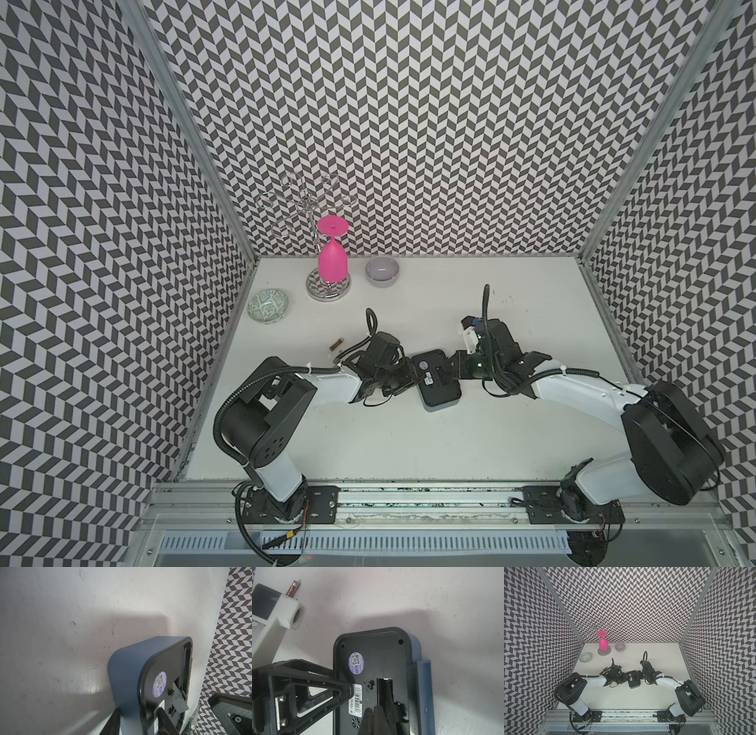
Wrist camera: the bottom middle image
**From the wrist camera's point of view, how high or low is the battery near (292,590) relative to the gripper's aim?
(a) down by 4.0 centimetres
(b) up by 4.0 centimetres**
b

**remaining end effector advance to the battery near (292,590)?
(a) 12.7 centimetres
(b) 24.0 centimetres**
b

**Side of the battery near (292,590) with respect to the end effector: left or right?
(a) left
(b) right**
a

